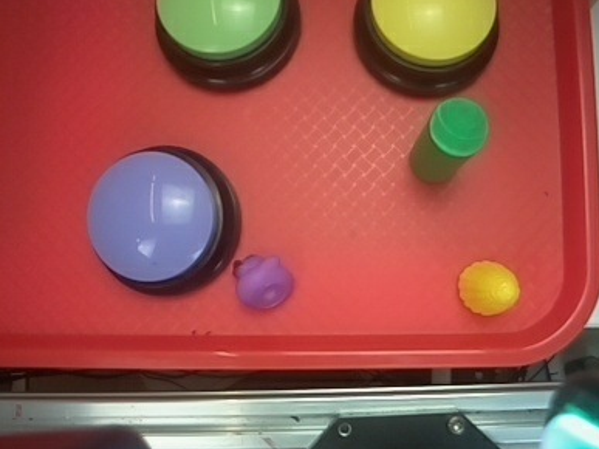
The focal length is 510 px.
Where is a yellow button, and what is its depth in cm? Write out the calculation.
Pixel: (434, 0)
Endpoints: (372, 5), (496, 5)
Span in the image = 496 − 372 = 124 px
True span ≈ 6.9 cm
Distance from the camera = focal length × true span / span in the image = 510 × 6.9 / 124 = 28.4 cm
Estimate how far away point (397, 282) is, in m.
0.303
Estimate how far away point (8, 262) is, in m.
0.297
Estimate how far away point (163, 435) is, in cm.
28.7
